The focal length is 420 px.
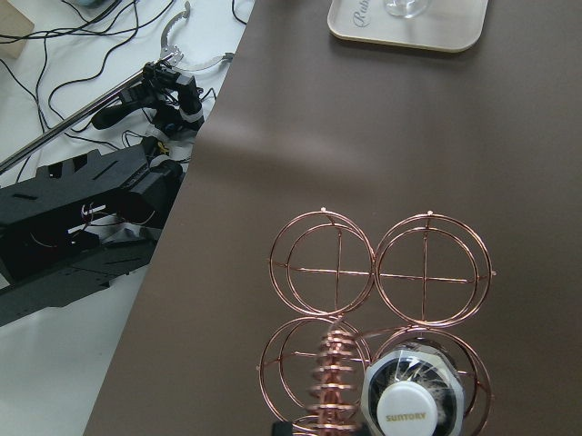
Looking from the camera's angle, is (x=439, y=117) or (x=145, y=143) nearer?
(x=439, y=117)

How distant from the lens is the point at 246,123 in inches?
25.06

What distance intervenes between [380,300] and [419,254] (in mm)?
76

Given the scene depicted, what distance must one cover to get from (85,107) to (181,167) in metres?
0.230

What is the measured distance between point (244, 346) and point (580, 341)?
39.6 cm

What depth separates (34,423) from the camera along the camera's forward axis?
0.696 m

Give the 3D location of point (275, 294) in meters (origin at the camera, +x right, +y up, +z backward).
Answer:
(-0.022, -0.099, -0.562)

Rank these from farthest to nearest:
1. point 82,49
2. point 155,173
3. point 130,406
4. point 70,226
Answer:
point 82,49 > point 70,226 > point 155,173 > point 130,406

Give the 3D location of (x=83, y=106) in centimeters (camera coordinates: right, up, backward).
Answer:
(-41.5, 22.7, -84.2)

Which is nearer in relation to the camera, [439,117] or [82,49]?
[439,117]

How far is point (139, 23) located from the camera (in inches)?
34.02

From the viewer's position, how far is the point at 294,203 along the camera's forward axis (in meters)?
0.588

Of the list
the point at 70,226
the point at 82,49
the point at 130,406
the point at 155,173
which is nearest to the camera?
the point at 130,406

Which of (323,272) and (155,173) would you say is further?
(155,173)

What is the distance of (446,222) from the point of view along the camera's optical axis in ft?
1.764

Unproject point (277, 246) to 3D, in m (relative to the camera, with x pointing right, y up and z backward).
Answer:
(-0.019, -0.036, -0.578)

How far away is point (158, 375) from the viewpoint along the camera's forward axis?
1.870 ft

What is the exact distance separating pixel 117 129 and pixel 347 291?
0.548m

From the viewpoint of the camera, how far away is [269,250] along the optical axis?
1.900 ft

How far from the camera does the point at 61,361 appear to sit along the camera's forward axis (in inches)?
28.06

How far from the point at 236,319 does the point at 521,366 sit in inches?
13.65

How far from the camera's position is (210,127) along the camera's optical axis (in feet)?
2.128

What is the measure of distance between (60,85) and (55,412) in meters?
0.627
